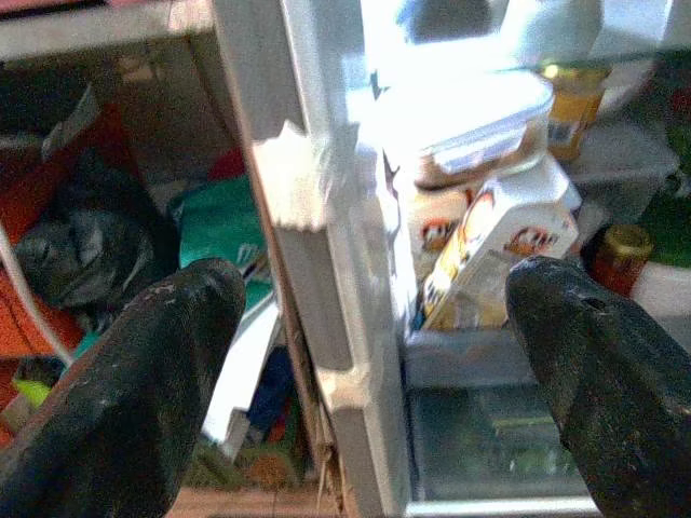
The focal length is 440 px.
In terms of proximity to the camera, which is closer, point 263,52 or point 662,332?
point 662,332

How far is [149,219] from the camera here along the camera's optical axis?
20.15 inches

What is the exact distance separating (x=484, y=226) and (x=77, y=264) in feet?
1.34

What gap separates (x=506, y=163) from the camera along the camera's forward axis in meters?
0.36

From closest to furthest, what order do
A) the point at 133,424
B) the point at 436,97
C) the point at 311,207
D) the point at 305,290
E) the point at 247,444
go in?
the point at 133,424 → the point at 311,207 → the point at 305,290 → the point at 436,97 → the point at 247,444

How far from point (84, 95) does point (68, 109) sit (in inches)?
1.02

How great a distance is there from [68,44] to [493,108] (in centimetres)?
31.9

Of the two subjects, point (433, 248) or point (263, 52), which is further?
point (433, 248)

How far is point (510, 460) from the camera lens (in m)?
0.45

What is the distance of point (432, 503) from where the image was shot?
0.42 metres

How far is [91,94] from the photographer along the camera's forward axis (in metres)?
0.55

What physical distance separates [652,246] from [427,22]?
268mm

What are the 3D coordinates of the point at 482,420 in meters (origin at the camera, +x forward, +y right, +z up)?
(0.474, 0.147, -0.179)

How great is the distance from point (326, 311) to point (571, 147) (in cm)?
30.8

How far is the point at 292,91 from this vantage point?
0.524 ft

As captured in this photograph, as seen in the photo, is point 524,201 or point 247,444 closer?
point 524,201

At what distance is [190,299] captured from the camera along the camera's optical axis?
0.08 m

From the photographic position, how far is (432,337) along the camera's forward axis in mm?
430

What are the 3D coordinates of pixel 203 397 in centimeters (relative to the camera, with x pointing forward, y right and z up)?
(8.1, -2.7, -2.6)

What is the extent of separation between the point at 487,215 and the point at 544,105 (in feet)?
0.32

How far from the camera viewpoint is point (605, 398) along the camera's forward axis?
0.215 ft

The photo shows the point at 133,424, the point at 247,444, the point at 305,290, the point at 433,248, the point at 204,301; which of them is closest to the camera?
the point at 133,424

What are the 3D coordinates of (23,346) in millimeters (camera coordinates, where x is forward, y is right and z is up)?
(499, -376, -104)
